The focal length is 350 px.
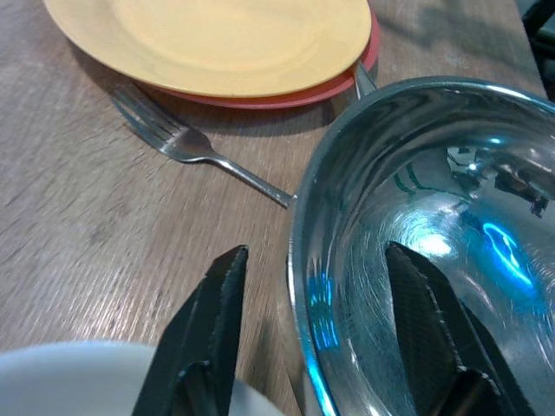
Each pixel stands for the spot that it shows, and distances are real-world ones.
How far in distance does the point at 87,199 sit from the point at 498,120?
0.182m

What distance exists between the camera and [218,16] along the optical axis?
24.0 centimetres

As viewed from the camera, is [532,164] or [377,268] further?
[532,164]

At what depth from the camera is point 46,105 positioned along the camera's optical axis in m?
0.179

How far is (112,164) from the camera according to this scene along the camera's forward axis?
169mm

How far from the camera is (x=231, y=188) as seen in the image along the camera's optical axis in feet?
0.571

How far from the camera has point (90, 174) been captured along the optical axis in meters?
0.164

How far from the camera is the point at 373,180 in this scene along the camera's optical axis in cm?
15.3

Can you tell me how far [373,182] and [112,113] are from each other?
137 mm

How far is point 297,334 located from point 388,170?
9.6cm

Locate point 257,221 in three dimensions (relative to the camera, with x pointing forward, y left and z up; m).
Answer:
(0.167, 0.011, -0.007)

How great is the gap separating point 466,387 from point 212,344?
0.049 meters

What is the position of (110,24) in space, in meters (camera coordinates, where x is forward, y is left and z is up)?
(0.202, 0.097, 0.104)

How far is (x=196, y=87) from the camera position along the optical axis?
0.183 m

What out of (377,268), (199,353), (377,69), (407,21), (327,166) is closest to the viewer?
(199,353)

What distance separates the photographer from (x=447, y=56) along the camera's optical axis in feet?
0.895

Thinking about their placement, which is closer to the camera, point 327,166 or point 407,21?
point 327,166

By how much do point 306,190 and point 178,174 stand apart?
89 mm

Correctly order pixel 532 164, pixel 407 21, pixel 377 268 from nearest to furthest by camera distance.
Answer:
pixel 377 268 → pixel 532 164 → pixel 407 21

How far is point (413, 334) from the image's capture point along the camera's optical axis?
8.6 cm

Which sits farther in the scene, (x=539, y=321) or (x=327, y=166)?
(x=539, y=321)

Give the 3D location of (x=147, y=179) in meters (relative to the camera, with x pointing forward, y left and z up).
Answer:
(0.168, 0.063, 0.013)

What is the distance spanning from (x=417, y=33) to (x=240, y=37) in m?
0.149
